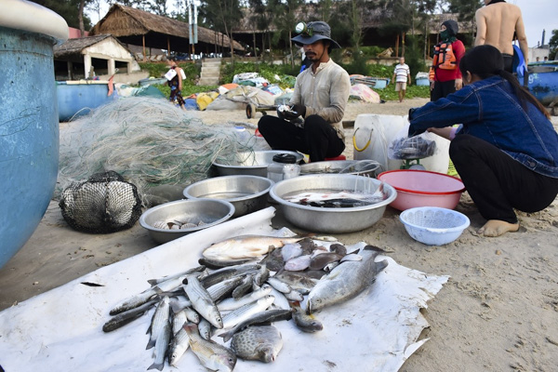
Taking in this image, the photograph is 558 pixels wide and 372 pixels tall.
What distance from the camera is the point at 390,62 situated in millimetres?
27234

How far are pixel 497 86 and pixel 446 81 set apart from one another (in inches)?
159

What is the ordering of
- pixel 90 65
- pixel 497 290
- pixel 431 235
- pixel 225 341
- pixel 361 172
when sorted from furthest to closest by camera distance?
1. pixel 90 65
2. pixel 361 172
3. pixel 431 235
4. pixel 497 290
5. pixel 225 341

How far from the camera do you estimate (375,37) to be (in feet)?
106

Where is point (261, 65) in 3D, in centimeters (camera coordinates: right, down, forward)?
(-121, -845, 2641)

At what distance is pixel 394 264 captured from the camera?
2.54 meters

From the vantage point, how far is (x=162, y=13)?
169 feet

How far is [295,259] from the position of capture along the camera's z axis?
256cm

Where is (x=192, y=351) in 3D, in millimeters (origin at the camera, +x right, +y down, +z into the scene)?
(-412, 783, 1785)

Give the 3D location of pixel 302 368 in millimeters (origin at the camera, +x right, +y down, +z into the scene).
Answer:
(107, 822, 1693)

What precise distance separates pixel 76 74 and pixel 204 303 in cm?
2650

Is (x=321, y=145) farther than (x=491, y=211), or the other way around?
(x=321, y=145)

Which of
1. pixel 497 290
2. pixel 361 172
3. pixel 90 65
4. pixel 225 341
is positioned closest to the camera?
pixel 225 341

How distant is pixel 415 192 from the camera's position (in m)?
3.38

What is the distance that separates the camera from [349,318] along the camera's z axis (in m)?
2.05

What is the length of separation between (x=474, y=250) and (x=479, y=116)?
1075 millimetres

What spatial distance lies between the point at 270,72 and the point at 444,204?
22058mm

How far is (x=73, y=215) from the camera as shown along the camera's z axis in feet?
10.7

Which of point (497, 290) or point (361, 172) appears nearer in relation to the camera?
point (497, 290)

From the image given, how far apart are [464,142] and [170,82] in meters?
11.0

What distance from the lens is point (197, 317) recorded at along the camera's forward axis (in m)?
1.99

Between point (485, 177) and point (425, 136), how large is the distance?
1151mm
